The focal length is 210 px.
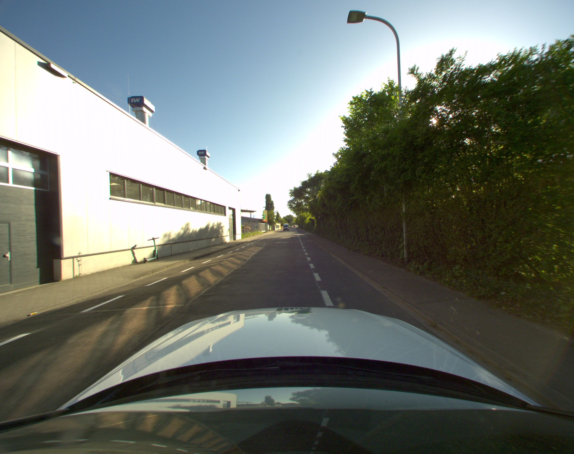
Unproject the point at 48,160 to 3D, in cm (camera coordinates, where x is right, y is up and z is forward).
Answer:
(-827, 221, 733)

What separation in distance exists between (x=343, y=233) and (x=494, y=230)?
40.8ft

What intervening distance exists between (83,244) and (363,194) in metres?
11.2

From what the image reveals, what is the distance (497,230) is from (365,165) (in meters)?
4.27

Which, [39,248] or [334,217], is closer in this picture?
[39,248]

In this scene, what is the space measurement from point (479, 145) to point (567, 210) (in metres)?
1.80

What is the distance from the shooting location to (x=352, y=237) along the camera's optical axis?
14.0 m

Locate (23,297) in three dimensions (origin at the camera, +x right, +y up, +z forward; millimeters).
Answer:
(-7076, -1872, 5676)

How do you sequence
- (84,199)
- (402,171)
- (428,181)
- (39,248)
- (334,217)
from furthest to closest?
1. (334,217)
2. (84,199)
3. (39,248)
4. (402,171)
5. (428,181)

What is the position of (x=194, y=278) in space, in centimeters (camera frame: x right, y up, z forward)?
(-293, -159, 653)

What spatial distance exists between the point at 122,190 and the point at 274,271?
868cm

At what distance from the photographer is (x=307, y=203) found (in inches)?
1273

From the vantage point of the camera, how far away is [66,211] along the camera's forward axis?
24.7ft

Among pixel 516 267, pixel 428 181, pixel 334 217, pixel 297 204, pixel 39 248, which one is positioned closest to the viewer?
pixel 516 267

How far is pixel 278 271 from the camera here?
7.04m

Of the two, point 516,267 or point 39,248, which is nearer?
point 516,267

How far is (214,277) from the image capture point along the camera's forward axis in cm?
651

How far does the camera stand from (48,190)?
7.27 metres

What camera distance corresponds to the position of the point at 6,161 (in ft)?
24.9

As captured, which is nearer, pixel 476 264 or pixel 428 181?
pixel 476 264

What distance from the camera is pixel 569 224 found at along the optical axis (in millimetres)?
3204

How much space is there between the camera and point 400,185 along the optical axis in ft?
22.2

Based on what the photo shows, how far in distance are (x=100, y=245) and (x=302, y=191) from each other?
24322 mm
